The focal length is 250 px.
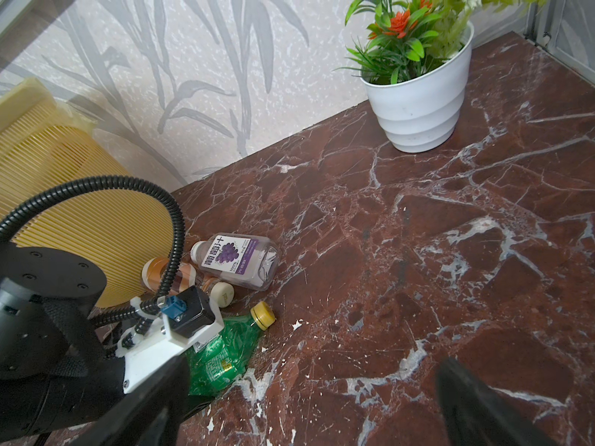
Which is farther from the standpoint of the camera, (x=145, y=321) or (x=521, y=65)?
(x=521, y=65)

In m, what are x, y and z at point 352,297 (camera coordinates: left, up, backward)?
(-0.065, -0.082, -0.293)

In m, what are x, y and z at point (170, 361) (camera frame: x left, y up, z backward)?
(0.044, -0.045, -0.090)

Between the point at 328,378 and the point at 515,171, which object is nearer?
the point at 328,378

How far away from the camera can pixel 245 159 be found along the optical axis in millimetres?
602

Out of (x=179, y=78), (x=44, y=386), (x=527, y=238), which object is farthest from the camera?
(x=179, y=78)

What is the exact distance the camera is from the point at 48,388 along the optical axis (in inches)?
7.48

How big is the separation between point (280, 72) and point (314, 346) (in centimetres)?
46.4

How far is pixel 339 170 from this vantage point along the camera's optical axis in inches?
16.72

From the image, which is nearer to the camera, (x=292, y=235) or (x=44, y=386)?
(x=44, y=386)

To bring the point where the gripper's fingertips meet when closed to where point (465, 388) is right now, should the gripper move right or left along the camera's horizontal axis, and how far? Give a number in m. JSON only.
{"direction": "right", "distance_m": 0.047}

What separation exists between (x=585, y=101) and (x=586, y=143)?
66 mm

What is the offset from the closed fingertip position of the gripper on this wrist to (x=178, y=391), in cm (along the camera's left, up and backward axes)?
(4.4, -0.4, 0.5)

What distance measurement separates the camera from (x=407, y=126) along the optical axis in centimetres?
32.2

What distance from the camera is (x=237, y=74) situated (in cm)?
50.5

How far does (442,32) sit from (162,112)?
0.546 meters

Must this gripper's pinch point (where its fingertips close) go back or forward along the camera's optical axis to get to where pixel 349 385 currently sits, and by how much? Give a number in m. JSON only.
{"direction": "forward", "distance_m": 0.152}

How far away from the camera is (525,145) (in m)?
0.290

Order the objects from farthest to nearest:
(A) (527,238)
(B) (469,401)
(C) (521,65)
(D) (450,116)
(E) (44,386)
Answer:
(C) (521,65)
(D) (450,116)
(A) (527,238)
(E) (44,386)
(B) (469,401)

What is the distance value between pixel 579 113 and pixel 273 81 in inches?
18.35

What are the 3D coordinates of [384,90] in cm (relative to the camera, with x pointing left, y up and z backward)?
(-10.3, 14.6, -29.2)

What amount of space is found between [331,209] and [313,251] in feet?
0.232

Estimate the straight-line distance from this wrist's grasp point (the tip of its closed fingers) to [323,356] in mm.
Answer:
200

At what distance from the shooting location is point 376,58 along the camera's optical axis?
0.303 m

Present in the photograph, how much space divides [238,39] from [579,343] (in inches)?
23.04

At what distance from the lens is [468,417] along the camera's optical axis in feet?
0.241

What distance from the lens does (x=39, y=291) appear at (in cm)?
16.1
